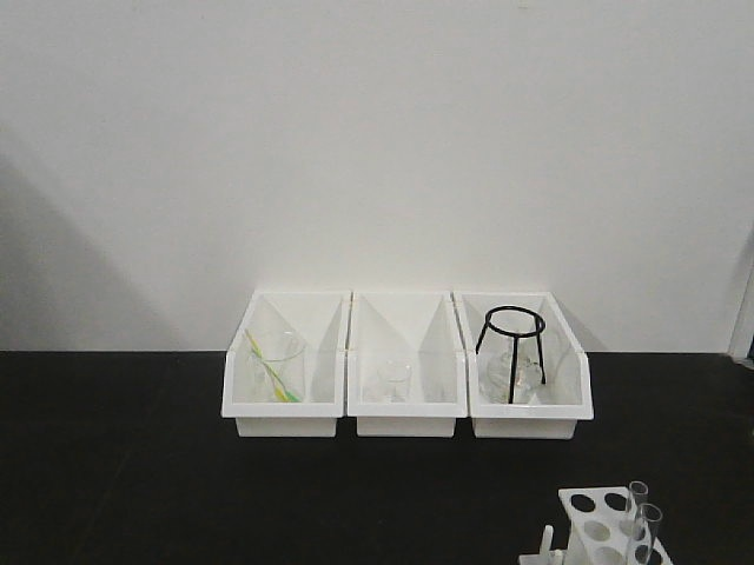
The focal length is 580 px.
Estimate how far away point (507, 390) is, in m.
0.833
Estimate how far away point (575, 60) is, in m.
0.782
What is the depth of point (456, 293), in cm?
91.7
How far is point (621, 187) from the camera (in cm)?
85.6
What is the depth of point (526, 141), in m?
0.825
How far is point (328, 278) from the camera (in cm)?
91.5
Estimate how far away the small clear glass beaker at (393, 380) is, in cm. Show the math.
Physical size ≈ 5.4 cm
Endpoints: (376, 380), (410, 380)
Apparent size = 410 − 376 = 34 px
Depth = focal length × physical size ÷ apparent size = 580 × 5.4 ÷ 34 = 92.1 cm
